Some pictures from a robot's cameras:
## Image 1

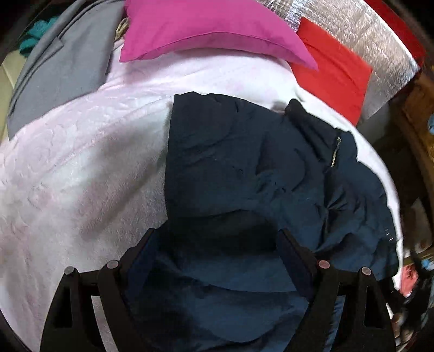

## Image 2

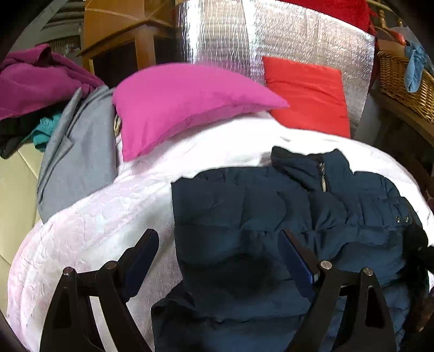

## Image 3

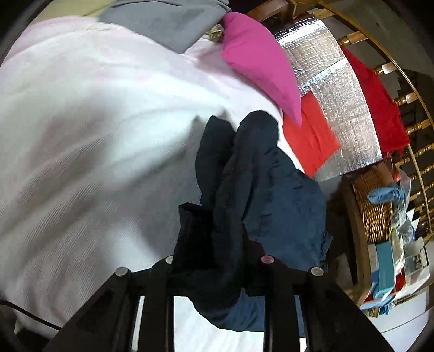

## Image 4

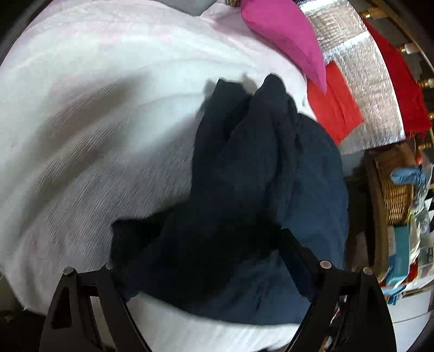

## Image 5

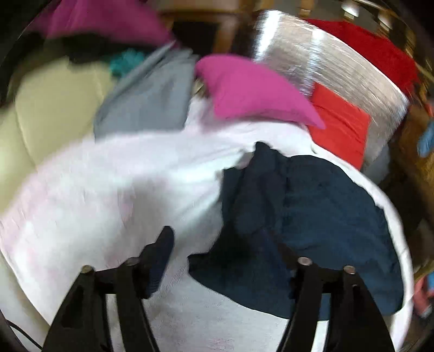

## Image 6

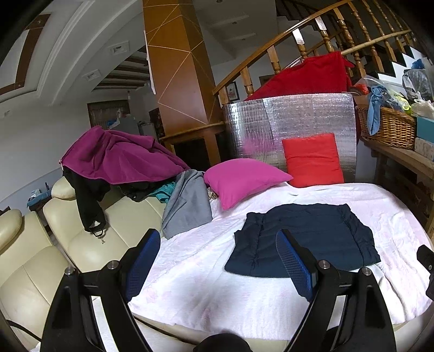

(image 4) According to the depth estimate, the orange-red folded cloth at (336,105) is 615 millimeters from the camera.
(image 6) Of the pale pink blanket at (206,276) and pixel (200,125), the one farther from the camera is pixel (200,125).
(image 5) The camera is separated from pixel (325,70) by 586 millimeters.
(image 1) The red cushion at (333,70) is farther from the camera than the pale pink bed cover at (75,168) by 258 millimeters.
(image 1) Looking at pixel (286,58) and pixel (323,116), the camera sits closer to pixel (286,58).
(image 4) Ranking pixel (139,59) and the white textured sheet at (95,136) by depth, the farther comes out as pixel (139,59).
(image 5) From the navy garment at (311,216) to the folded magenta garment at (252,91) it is 324 millimeters.
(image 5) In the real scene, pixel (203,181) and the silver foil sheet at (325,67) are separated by 913 millimeters, point to point.
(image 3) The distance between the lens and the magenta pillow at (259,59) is 309 millimeters.
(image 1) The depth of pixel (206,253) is 118 millimeters.
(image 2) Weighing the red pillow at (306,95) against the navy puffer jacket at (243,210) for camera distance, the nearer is the navy puffer jacket.
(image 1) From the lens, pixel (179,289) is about 114 millimeters away.
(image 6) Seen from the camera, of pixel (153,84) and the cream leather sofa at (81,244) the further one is pixel (153,84).
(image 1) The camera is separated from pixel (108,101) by 205 millimeters.
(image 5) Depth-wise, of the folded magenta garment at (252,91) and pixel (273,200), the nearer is pixel (273,200).
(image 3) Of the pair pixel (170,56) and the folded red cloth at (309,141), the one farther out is the folded red cloth at (309,141).
